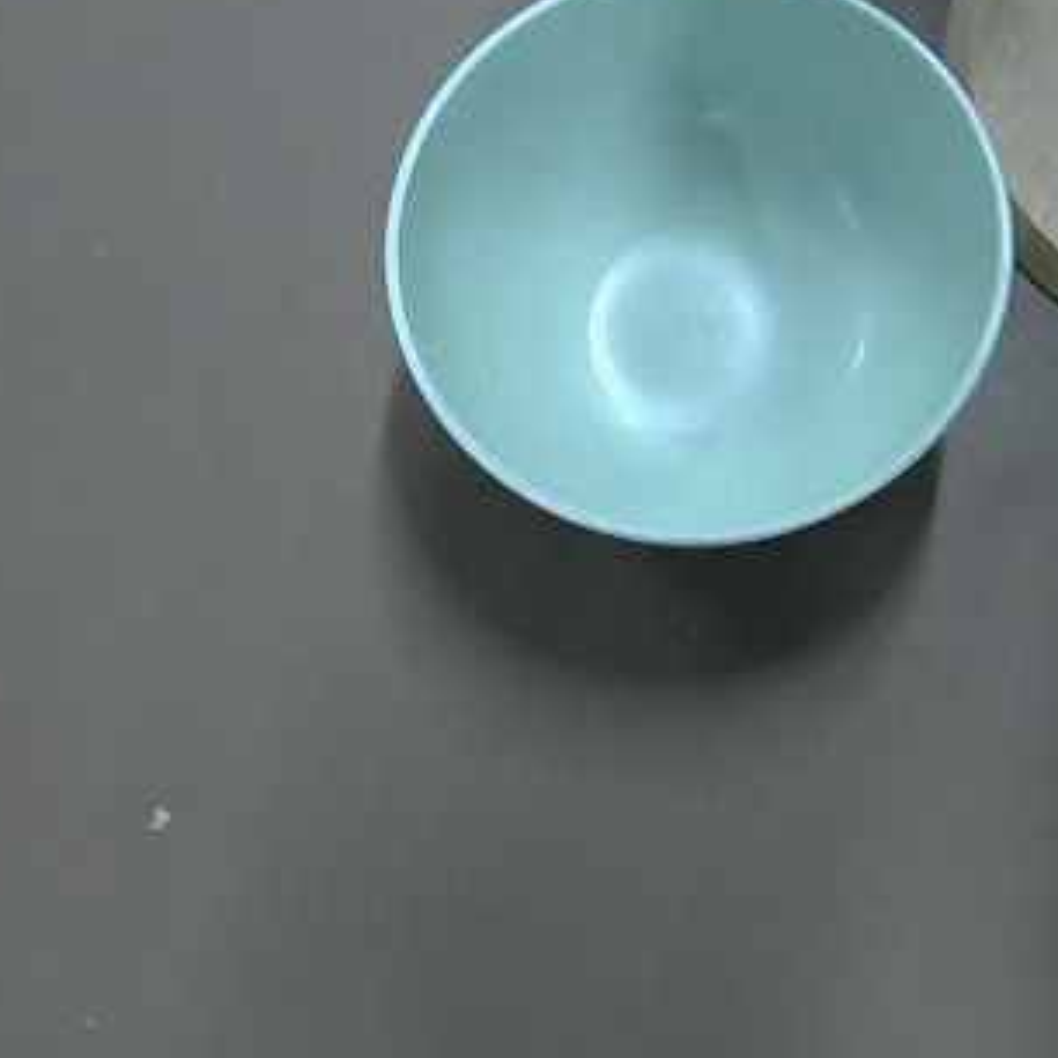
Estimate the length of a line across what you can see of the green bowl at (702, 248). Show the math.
Real size ≈ 13.3 cm
Edges: (386, 251), (1011, 251)
Size in pixels = 1011 − 386 = 625 px
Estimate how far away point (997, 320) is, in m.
0.332
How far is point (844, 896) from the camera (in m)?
0.367
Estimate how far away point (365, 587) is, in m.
0.389
